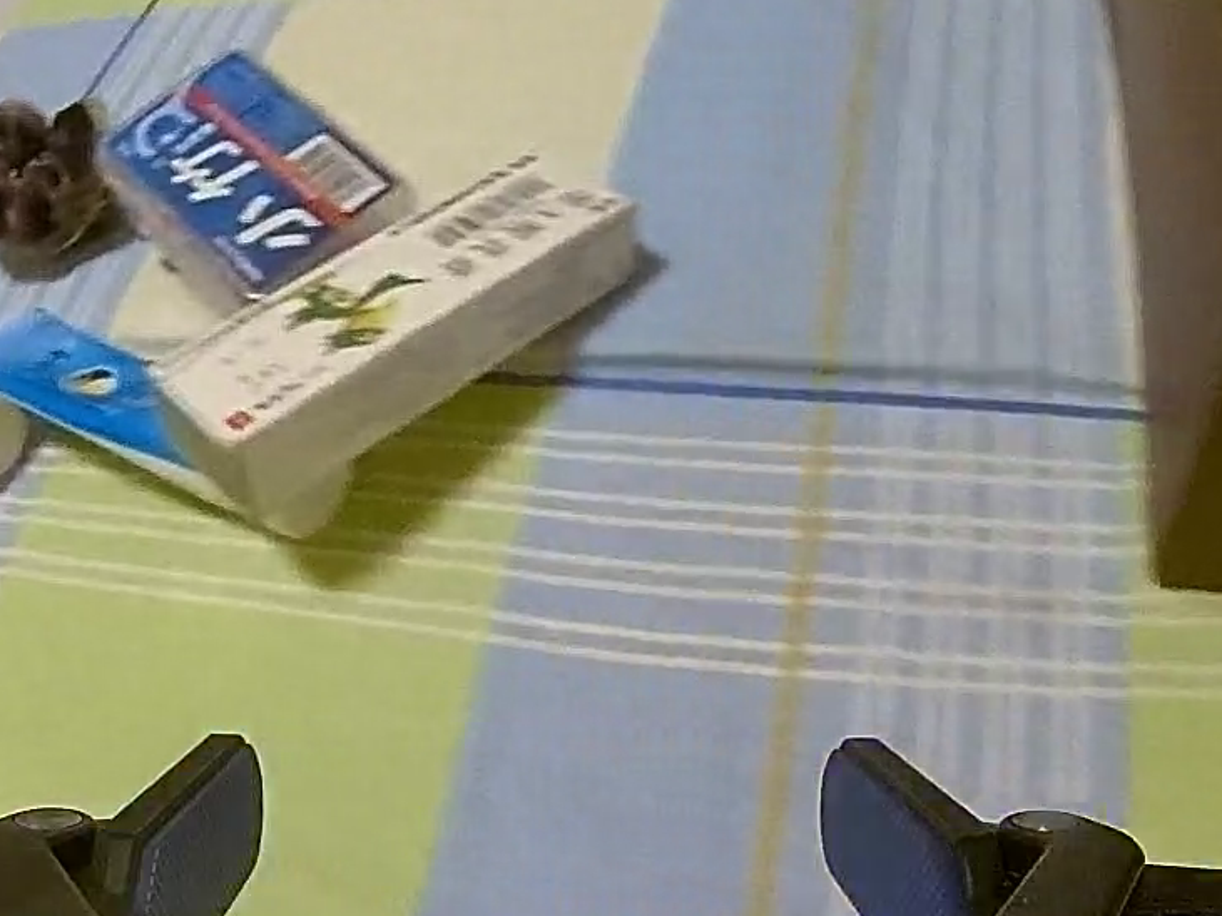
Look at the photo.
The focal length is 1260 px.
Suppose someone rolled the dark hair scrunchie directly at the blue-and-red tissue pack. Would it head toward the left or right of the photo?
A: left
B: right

B

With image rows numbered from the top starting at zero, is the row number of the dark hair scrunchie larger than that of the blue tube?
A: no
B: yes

A

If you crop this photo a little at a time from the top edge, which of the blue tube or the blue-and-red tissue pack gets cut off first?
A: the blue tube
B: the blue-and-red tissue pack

B

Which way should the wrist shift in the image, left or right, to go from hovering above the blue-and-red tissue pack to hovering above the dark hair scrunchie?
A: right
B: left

B

